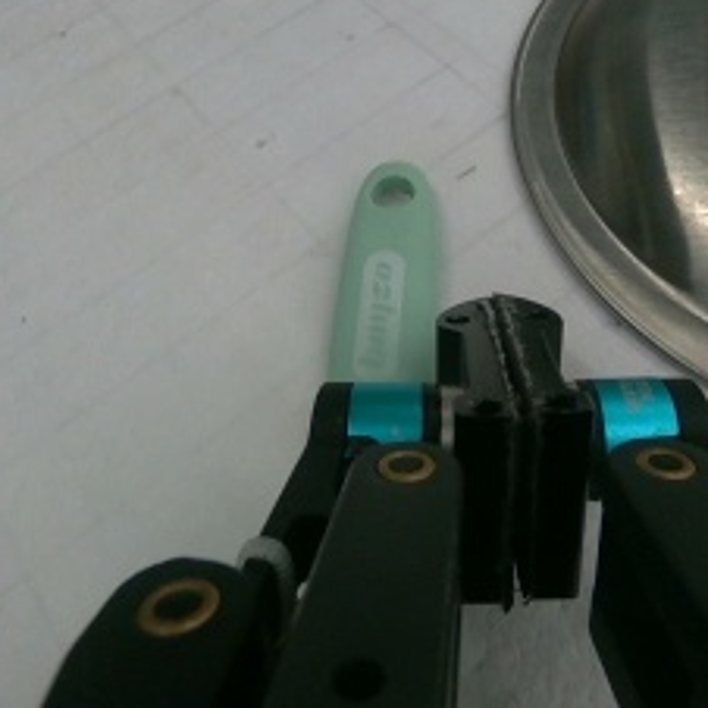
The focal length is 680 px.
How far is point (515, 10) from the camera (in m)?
0.152
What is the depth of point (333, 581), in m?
0.050
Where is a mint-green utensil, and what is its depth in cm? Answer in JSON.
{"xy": [390, 277], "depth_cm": 11.7}
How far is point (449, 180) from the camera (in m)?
0.131
